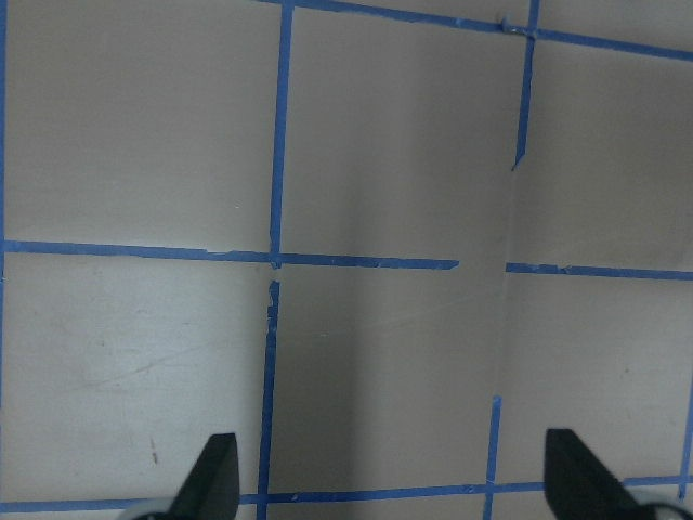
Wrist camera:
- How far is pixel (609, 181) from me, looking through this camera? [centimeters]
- 53.5 cm
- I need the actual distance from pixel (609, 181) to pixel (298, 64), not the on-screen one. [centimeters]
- 34.5 cm
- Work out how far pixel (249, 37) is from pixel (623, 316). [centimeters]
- 48.3 cm
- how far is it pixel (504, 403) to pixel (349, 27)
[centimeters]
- 41.1 cm
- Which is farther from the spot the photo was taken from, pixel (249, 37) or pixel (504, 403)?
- pixel (504, 403)
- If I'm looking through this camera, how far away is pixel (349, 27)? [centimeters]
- 47.4 cm
